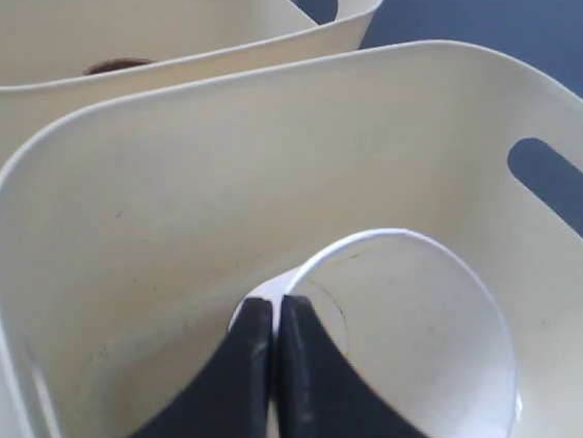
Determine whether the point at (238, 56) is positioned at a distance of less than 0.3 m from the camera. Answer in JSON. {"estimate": true}
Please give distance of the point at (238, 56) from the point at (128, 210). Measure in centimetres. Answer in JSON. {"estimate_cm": 8.0}
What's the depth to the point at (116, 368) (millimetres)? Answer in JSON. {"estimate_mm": 256}
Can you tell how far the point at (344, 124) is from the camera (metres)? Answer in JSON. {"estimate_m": 0.255}
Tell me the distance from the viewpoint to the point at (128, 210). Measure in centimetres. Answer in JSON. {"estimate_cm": 20.6}
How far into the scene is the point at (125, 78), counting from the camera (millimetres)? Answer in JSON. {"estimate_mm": 187}
